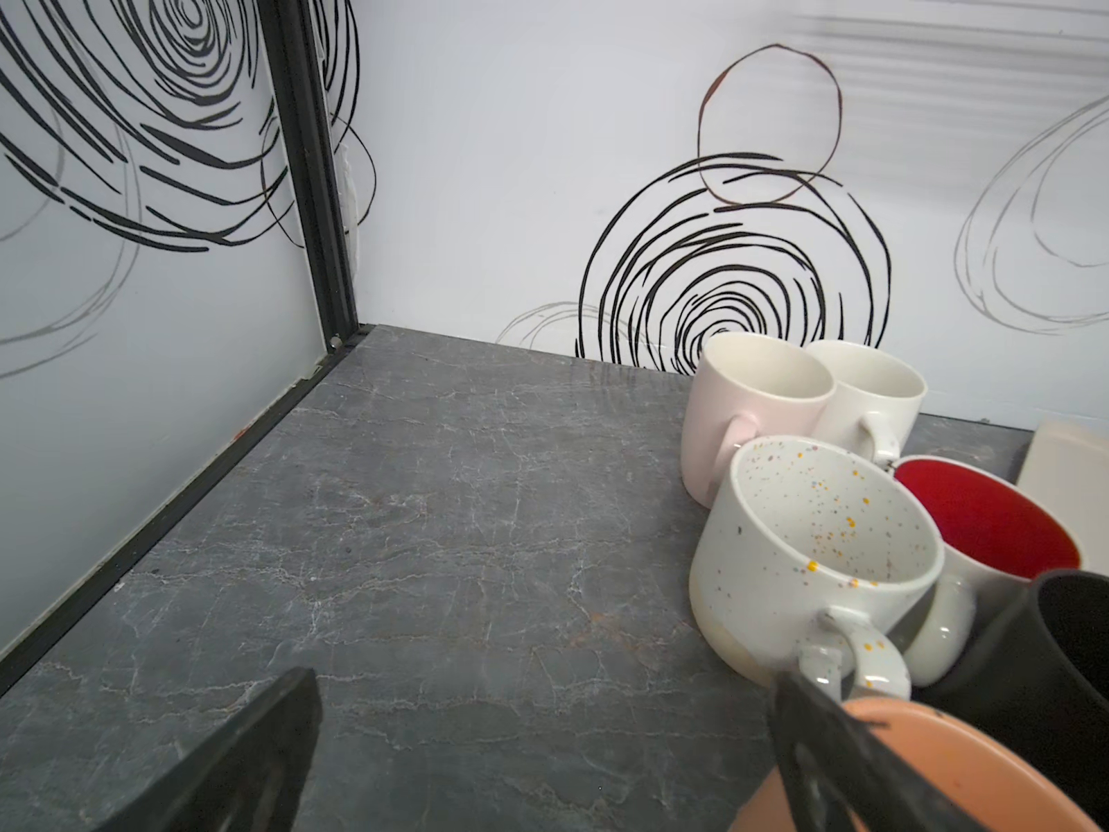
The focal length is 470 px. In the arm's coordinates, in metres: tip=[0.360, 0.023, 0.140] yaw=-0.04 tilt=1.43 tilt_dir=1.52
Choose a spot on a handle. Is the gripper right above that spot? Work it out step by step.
Handle: pixel (933, 651)
Spot straight below the gripper: below the picture
Error right in the picture ≈ 0.183 m
Error up in the picture ≈ 0.065 m
Picture right, in the arm's axes = (cos(yaw), sin(yaw)) = (cos(-0.04), sin(-0.04)) = (0.999, -0.040)
Picture up, in the arm's axes = (-sin(yaw), cos(yaw)) = (0.040, 0.999)
Move = error right × picture right + error up × picture up = 0.183 × (0.999, -0.040) + 0.065 × (0.040, 0.999) = (0.185, 0.058) m
New position = tip + move = (0.360, 0.023) + (0.185, 0.058) = (0.545, 0.081) m
Length of the move = √(0.185² + 0.058²) = 0.194 m
Lined up (within 0.02 m)? 0.194 ≥ 0.02, so no
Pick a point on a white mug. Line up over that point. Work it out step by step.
White mug: pixel (874, 405)
Spot straight below the gripper: below the picture
Error right in the picture ≈ 0.226 m
Error up in the picture ≈ 0.207 m
Picture right, in the arm's axes = (cos(yaw), sin(yaw)) = (cos(-0.04), sin(-0.04)) = (0.999, -0.040)
Picture up, in the arm's axes = (-sin(yaw), cos(yaw)) = (0.040, 0.999)
Move = error right × picture right + error up × picture up = 0.226 × (0.999, -0.040) + 0.207 × (0.040, 0.999) = (0.234, 0.198) m
New position = tip + move = (0.360, 0.023) + (0.234, 0.198) = (0.594, 0.221) m
Length of the move = √(0.234² + 0.198²) = 0.307 m
Lined up to begin with (within 0.02 m)? 0.307 ≥ 0.02, so no
